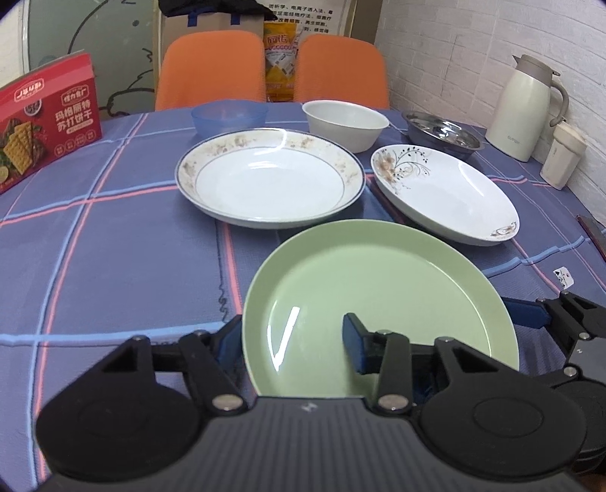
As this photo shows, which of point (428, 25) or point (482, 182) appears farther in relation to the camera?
point (428, 25)

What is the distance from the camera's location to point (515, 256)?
24.3 centimetres

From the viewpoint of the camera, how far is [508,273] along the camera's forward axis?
22.5 centimetres

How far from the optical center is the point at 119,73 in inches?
36.97

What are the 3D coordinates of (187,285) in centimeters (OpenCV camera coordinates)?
(-8.5, 2.3, 17.6)

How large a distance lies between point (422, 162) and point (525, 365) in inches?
10.57

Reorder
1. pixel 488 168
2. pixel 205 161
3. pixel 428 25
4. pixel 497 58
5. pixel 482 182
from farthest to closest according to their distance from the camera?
pixel 428 25
pixel 497 58
pixel 488 168
pixel 482 182
pixel 205 161

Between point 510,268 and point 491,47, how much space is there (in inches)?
31.15

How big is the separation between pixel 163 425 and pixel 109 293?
0.516 feet

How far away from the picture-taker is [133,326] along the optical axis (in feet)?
0.483

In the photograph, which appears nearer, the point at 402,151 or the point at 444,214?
the point at 444,214

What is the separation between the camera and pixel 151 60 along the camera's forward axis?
0.963 meters

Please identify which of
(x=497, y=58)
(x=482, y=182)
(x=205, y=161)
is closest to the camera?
(x=205, y=161)

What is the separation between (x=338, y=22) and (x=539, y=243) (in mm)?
1374

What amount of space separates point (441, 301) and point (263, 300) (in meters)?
0.119

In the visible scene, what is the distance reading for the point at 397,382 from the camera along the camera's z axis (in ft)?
0.226

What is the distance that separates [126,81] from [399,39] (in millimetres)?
1330

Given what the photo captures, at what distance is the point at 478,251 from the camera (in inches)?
9.49

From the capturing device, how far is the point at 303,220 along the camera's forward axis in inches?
7.57

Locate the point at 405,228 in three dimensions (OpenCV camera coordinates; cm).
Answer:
(6.8, -1.7, 19.8)

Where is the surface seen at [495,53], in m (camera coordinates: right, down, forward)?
(0.544, -0.591, 0.544)

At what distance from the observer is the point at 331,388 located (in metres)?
0.135

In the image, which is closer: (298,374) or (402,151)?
(298,374)
